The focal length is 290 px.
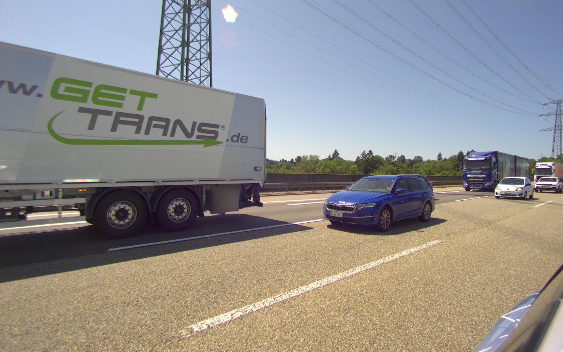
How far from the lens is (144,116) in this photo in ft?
21.9

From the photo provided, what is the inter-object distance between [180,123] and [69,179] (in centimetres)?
258

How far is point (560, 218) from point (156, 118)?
13274 millimetres

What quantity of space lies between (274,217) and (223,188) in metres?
2.09

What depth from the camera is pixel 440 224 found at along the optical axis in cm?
881

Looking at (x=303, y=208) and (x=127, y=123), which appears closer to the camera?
(x=127, y=123)

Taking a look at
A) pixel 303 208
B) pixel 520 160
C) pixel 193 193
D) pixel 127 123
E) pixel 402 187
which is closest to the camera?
pixel 127 123

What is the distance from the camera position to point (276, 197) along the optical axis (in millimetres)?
17328

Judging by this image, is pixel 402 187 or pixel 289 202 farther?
pixel 289 202

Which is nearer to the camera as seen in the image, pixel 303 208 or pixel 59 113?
pixel 59 113

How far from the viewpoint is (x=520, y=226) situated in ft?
27.9

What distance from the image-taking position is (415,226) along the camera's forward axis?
27.7 feet

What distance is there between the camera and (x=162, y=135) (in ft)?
22.9

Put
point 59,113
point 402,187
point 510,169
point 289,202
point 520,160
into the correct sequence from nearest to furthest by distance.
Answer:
point 59,113 < point 402,187 < point 289,202 < point 510,169 < point 520,160

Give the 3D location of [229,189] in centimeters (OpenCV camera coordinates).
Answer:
(-142, 47, 852)

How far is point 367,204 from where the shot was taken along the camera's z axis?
7610mm

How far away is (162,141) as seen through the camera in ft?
22.7

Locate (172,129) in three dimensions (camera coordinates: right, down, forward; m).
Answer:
(-2.55, -1.01, 7.07)

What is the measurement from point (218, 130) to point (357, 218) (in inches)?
169

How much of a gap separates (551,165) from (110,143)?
67.3 m

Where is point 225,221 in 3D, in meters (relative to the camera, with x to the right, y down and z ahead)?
(-1.57, 1.41, 8.70)

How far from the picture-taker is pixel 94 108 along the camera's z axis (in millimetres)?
5984

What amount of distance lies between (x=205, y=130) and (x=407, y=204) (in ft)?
19.7
